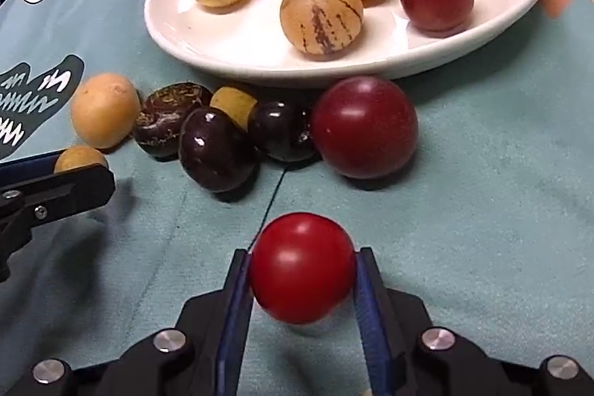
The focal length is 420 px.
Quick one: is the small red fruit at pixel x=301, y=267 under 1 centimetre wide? No
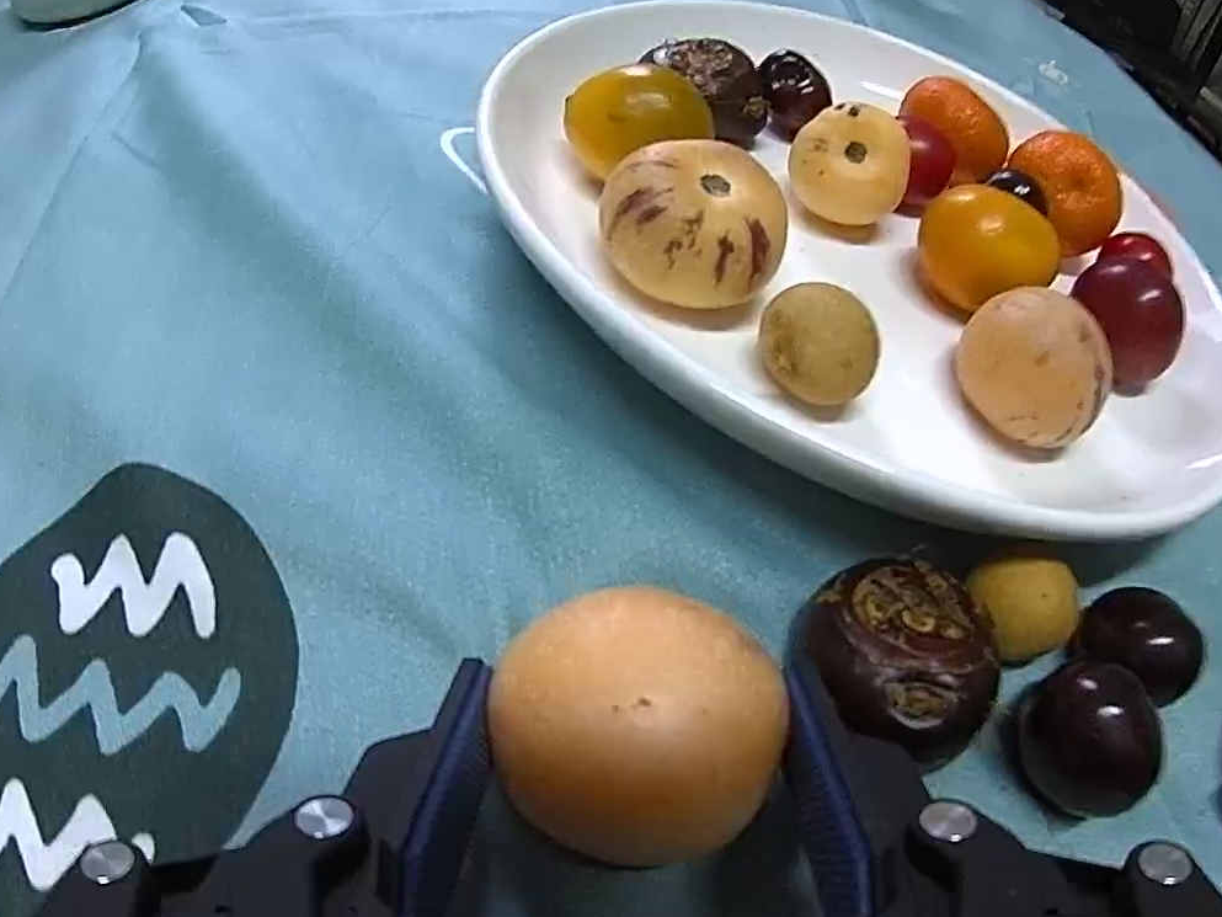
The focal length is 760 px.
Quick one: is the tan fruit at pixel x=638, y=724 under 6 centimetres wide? Yes
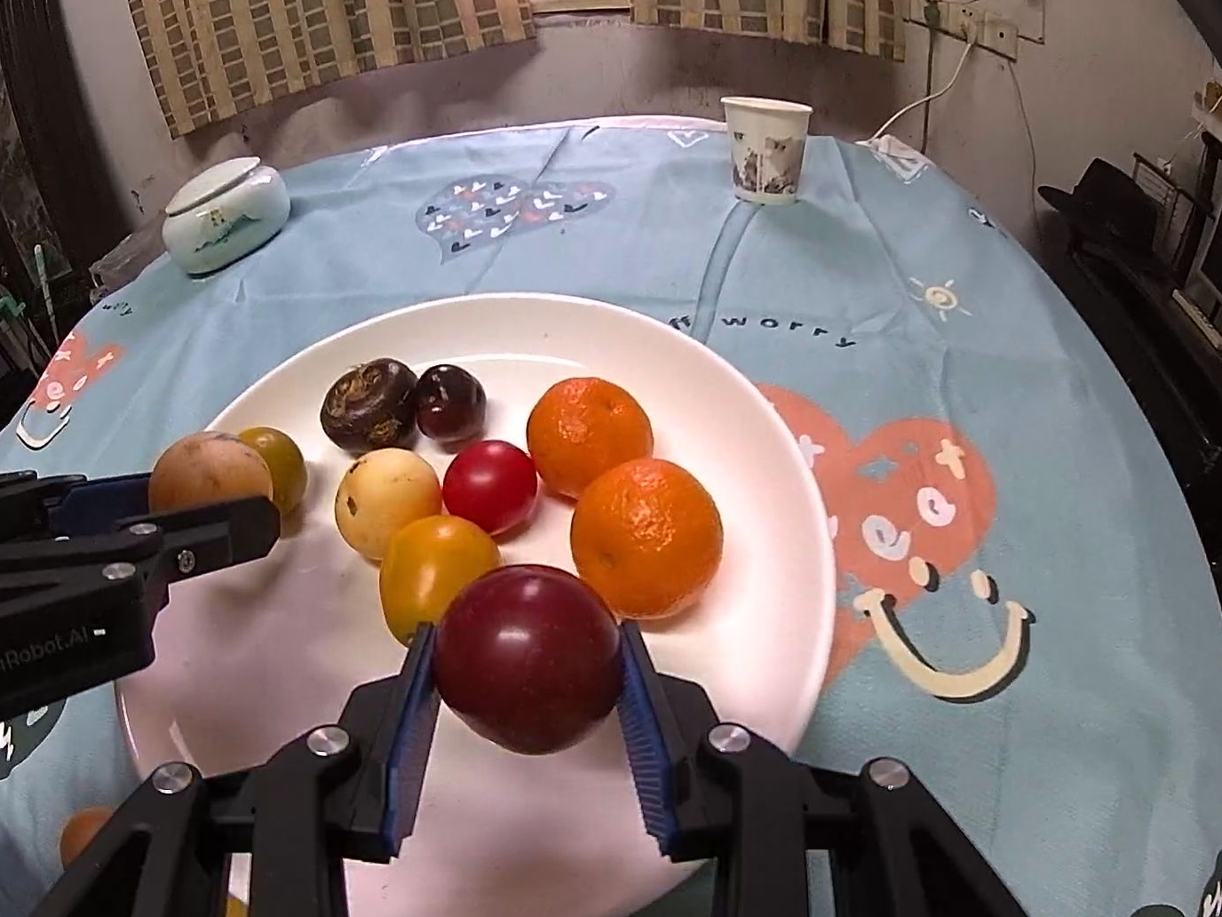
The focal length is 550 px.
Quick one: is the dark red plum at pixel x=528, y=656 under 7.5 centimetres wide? Yes
